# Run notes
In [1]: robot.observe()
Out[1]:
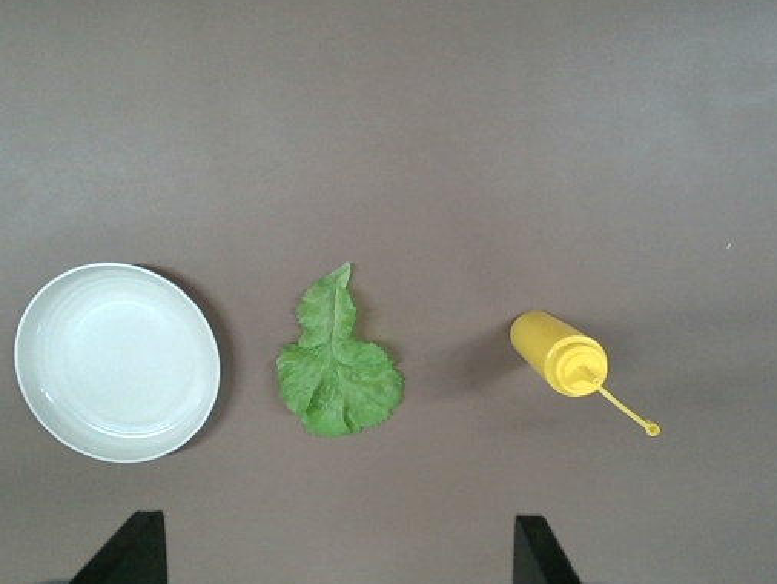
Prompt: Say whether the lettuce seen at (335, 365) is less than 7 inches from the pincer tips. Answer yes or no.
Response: No.

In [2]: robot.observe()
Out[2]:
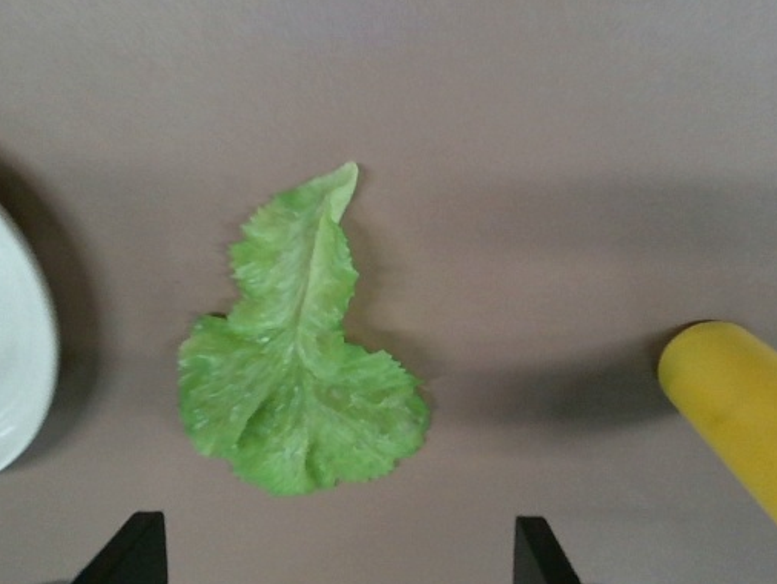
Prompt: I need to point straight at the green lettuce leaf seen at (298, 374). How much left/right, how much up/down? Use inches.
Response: Left 1.1 inches, up 0.7 inches.

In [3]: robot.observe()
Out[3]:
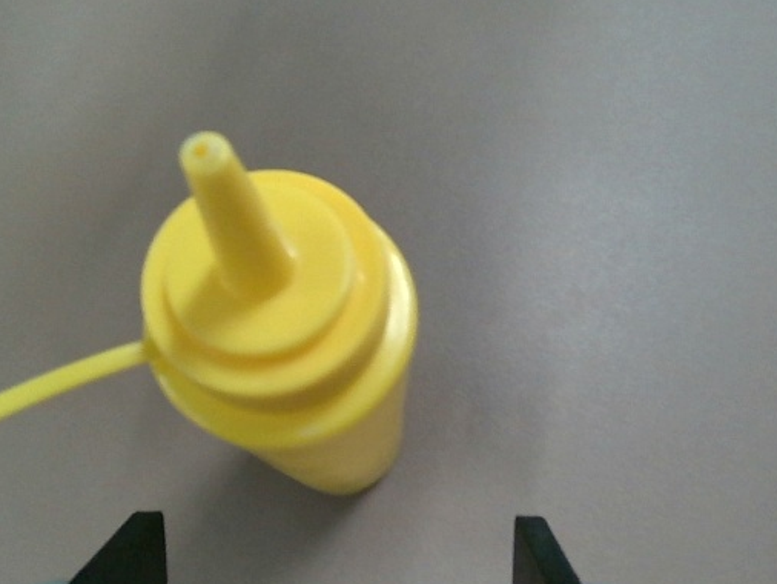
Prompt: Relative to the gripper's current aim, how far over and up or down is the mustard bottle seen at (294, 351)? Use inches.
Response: Left 0.1 inches, up 2.5 inches.

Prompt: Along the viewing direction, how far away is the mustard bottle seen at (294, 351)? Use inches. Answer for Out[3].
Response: 3.4 inches.

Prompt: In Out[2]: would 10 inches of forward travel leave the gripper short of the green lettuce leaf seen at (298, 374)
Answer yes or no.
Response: No.

